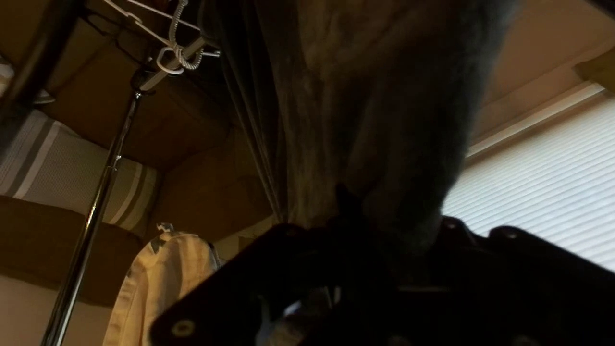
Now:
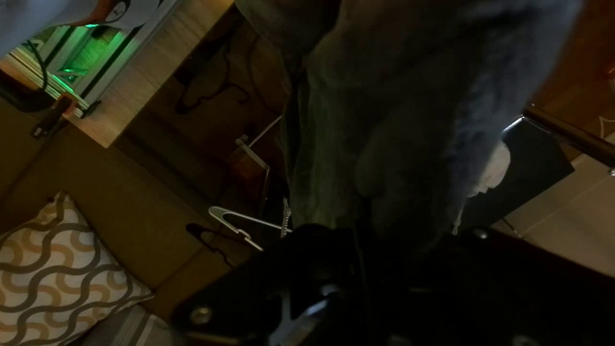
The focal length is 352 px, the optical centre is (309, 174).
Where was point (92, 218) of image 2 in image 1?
out of view
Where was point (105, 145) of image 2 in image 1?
out of view
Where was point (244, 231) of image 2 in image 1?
[135, 16]
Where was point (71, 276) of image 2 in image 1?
out of view
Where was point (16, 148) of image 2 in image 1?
out of view
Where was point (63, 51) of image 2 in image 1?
out of view
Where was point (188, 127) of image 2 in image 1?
out of view
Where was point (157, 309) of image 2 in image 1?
[61, 116]
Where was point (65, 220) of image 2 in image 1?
out of view
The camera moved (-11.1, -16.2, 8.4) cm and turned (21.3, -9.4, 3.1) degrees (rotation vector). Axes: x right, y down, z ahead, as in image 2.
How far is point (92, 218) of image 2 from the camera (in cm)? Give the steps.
In image 1: out of view, so can't triangulate
Estimated depth ≈ 112.6 cm
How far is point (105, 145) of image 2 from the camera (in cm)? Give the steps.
In image 1: out of view, so can't triangulate
Estimated depth ≈ 74.3 cm
